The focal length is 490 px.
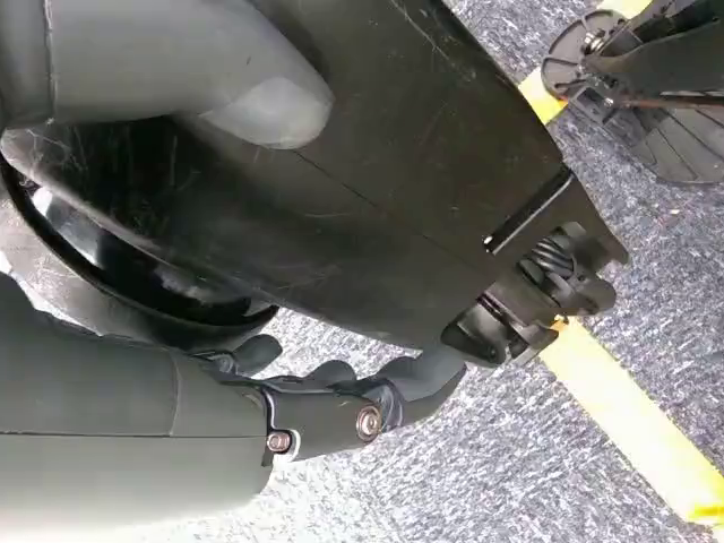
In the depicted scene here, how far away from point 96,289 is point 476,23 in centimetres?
61.6

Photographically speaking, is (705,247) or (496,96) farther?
(705,247)

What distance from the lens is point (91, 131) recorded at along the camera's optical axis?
11.1 centimetres

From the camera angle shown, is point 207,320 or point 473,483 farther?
point 473,483

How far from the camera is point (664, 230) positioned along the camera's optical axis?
0.545 metres

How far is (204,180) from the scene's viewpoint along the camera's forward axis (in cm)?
12.5

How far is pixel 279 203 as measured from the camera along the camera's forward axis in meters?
0.135

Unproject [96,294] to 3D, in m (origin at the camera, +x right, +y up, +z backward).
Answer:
(-0.081, -0.007, -0.143)

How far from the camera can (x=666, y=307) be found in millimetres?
545

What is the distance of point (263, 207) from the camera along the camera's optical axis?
13.5 cm

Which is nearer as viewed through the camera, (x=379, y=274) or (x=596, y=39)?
(x=379, y=274)

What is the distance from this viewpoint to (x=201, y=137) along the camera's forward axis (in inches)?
4.60

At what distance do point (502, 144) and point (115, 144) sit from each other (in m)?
0.108

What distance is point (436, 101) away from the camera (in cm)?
13.2

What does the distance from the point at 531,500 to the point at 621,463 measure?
11.3 centimetres

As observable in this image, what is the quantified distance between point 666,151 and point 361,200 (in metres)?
0.509

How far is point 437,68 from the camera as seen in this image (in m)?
0.125

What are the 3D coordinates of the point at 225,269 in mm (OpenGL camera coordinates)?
(-41, 1, -144)

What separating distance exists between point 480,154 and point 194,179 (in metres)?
0.084

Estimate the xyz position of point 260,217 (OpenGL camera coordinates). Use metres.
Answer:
(-0.029, 0.015, -0.136)

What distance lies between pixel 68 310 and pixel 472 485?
599 mm
